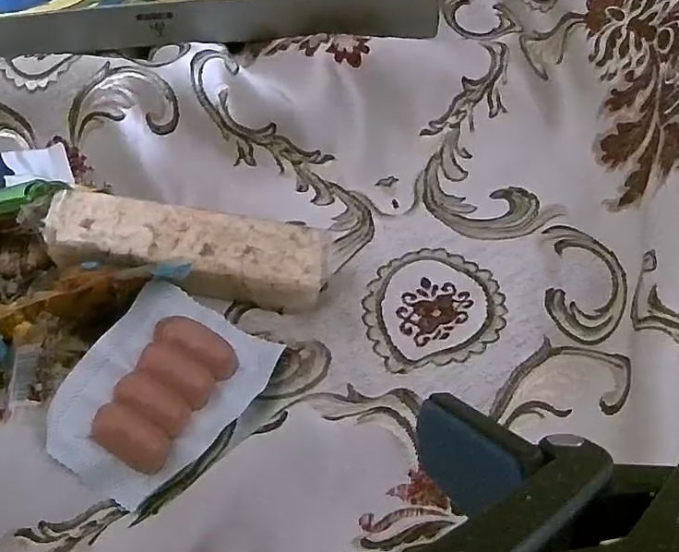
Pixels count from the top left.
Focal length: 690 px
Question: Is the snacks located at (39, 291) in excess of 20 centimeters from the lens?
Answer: yes

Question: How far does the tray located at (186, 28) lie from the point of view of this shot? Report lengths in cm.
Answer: The tray located at (186, 28) sits about 41 centimeters away.

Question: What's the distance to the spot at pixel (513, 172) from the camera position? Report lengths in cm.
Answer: It's about 39 centimeters away.

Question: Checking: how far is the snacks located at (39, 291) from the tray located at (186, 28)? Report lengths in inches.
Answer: It's about 8 inches.

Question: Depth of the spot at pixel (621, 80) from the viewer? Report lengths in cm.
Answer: Somewhere near 37 centimeters.

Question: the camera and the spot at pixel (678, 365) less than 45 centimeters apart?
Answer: yes

